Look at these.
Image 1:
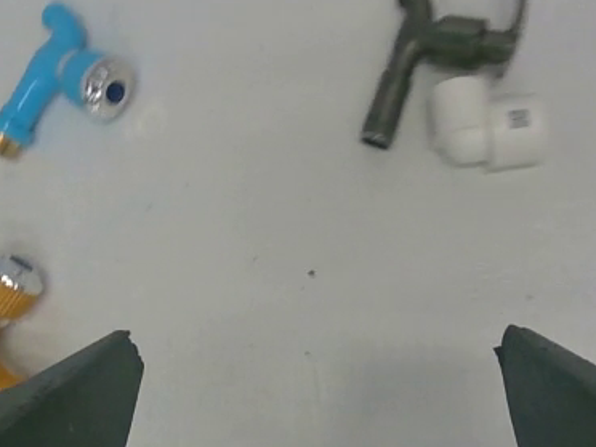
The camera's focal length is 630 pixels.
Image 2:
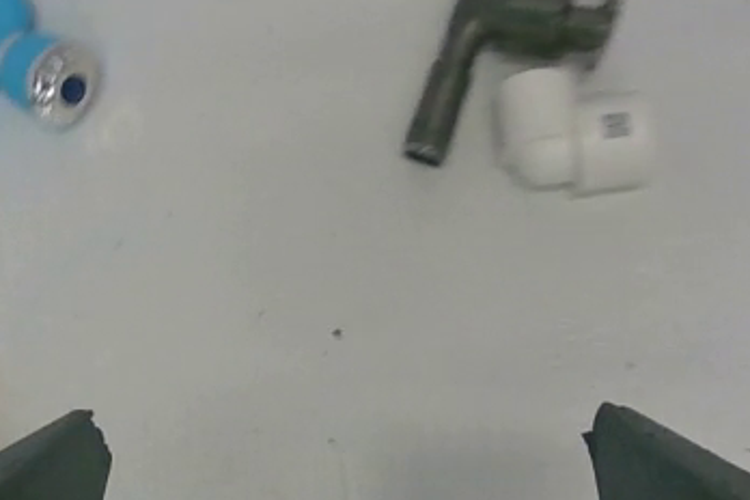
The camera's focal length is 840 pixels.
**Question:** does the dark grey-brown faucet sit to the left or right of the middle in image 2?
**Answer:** Right

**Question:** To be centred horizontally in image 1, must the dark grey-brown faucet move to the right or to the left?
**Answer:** Left

